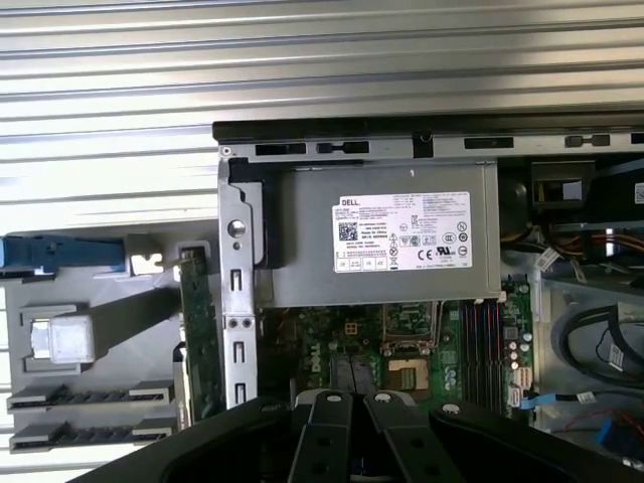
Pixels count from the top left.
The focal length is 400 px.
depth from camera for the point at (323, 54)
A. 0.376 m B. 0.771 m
A
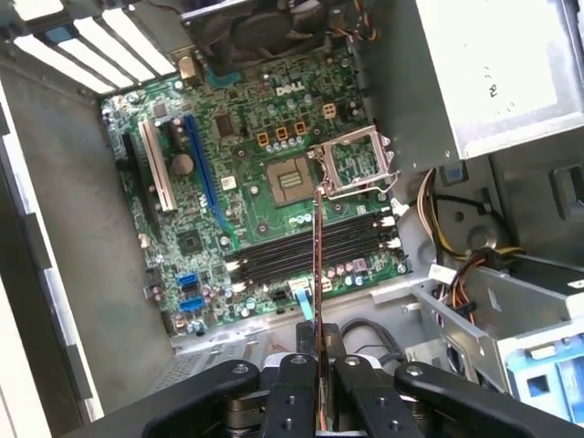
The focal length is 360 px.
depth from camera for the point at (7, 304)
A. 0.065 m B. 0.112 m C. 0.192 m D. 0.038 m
C
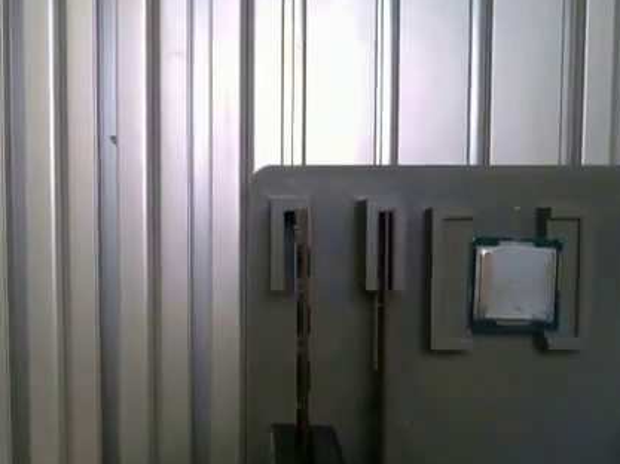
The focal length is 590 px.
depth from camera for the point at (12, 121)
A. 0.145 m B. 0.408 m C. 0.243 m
C
